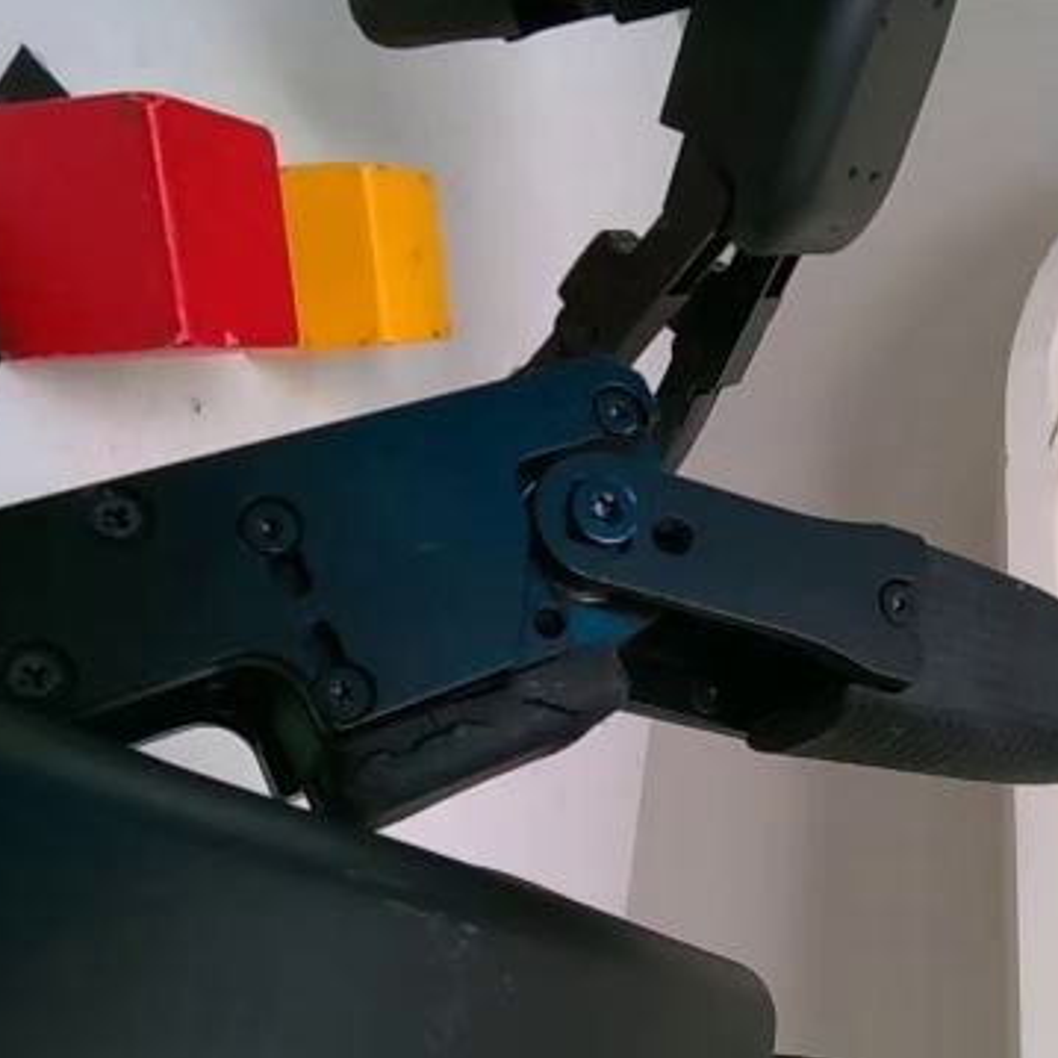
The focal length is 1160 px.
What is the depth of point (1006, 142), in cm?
83.5
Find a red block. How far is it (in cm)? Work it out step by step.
Location: (125, 207)
Endpoints: (111, 97), (137, 349)
Apparent size = √((137 - 111)² + (349 - 97)²) = 253 px
True size ≈ 4.8 cm
Distance from the camera = focal length × true size / apparent size = 1160 × 4.8 / 253 = 22.0 cm
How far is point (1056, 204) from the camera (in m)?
0.804
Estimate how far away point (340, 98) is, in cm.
39.3
